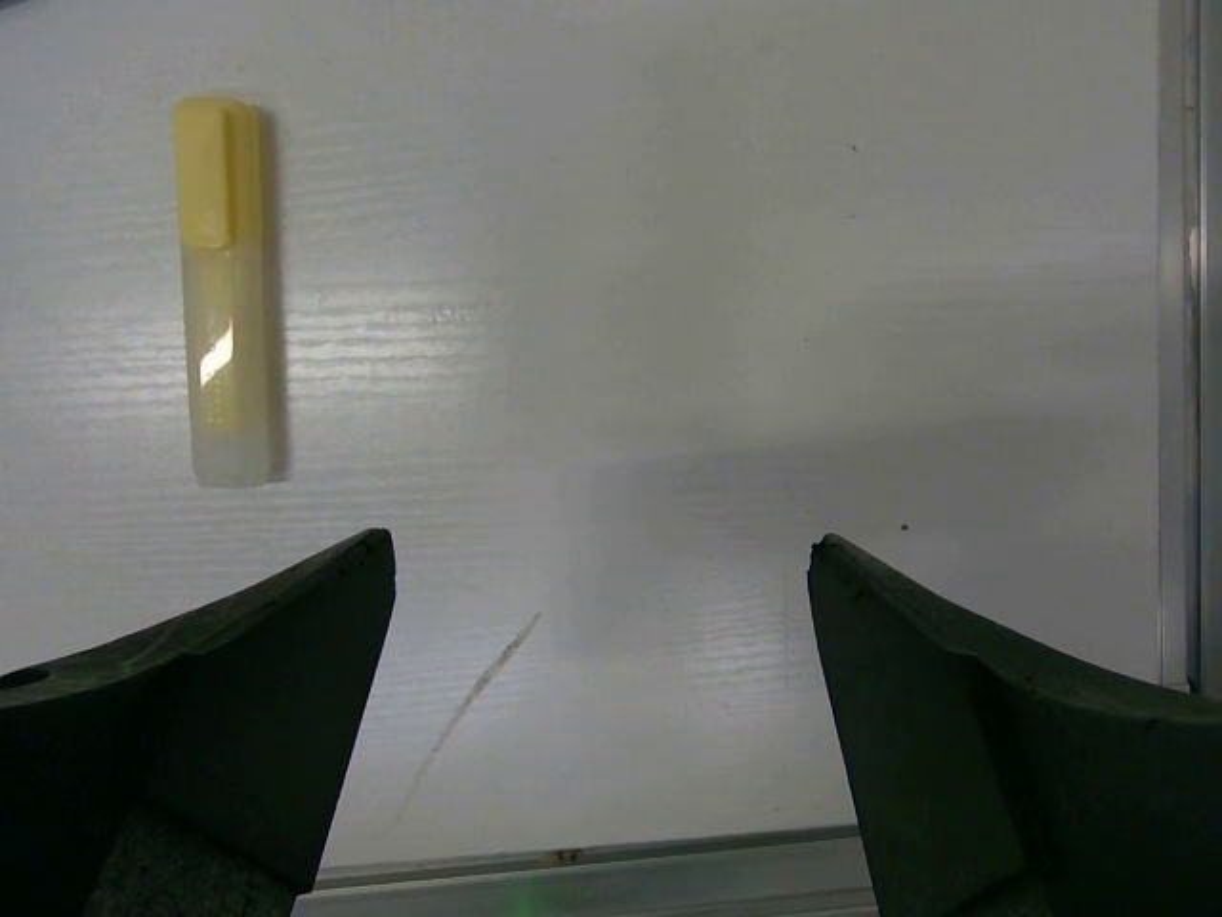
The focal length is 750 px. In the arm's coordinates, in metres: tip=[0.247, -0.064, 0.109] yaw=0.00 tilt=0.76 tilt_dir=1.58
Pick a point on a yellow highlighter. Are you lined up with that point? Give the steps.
Yellow highlighter: at (214, 128)
Going straight down, the gripper lands at: (614, 479)
Offset right in the picture ~ -0.118 m
Offset up in the picture ~ 0.106 m
Picture right, in the arm's axes = (cos(yaw), sin(yaw)) = (cos(0.00), sin(0.00)) = (1.000, 0.000)
Picture up, in the arm's axes = (-sin(yaw), cos(yaw)) = (0.000, 1.000)
Move = offset right * picture right + offset up * picture up = -0.118 * (1.000, 0.000) + 0.106 * (0.000, 1.000) = (-0.118, 0.106) m
Target = tip + move = (0.247, -0.064) + (-0.118, 0.106) = (0.129, 0.042) m
Distance to move = sqrt((-0.118)**2 + 0.106**2) = 0.159 m
Lined up (within 0.02 m)? 0.159 >= 0.02, so no
